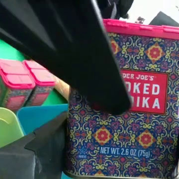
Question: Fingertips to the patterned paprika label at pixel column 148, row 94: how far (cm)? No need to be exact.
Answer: Measured at the fingertips, my distance to the patterned paprika label at pixel column 148, row 94 is 4 centimetres.

